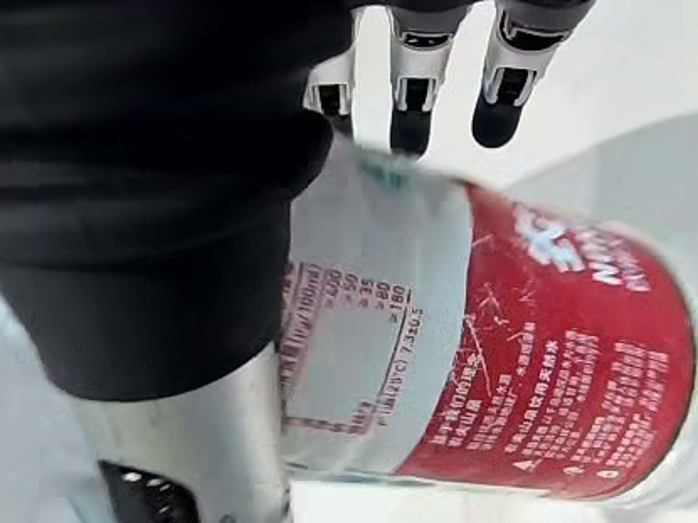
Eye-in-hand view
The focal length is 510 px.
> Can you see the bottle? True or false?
True
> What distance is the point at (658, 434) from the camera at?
93 millimeters
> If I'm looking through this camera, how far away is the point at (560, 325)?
86 millimeters
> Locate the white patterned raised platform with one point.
White patterned raised platform not visible
